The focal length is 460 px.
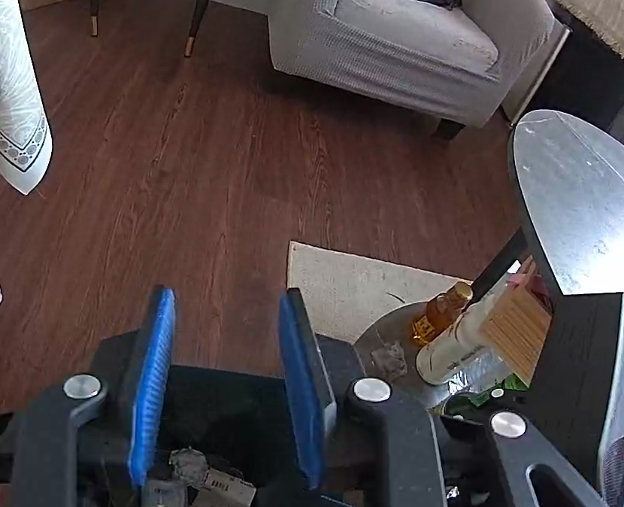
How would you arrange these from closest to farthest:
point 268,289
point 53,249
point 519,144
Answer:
point 519,144 → point 53,249 → point 268,289

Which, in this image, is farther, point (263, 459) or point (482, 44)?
point (482, 44)

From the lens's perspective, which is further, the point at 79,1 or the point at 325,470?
the point at 79,1

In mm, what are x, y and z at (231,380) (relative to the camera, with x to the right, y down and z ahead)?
(-71, 120, 419)

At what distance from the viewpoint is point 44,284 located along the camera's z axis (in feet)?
2.19

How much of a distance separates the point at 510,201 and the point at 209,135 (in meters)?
0.92

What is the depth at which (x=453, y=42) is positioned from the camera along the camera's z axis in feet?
3.49

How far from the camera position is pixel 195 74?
1175mm

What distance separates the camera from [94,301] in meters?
0.69

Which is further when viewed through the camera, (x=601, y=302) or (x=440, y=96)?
(x=440, y=96)

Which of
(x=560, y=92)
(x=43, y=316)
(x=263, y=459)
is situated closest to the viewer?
(x=263, y=459)

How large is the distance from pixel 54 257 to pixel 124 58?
0.69m

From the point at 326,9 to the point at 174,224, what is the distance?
0.61 m

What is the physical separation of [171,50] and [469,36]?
2.801 ft

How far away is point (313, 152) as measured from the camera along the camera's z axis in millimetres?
1127

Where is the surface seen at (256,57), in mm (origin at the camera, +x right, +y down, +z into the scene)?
(-160, -605, 1337)

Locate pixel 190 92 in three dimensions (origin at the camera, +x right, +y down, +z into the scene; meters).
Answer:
(-0.309, -0.415, 1.113)

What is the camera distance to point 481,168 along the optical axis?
1.39m

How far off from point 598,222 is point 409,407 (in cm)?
35.4

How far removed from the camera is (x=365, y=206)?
3.507 ft

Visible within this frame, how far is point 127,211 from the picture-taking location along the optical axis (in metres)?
0.82

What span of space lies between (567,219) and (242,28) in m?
1.40

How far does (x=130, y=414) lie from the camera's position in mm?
79
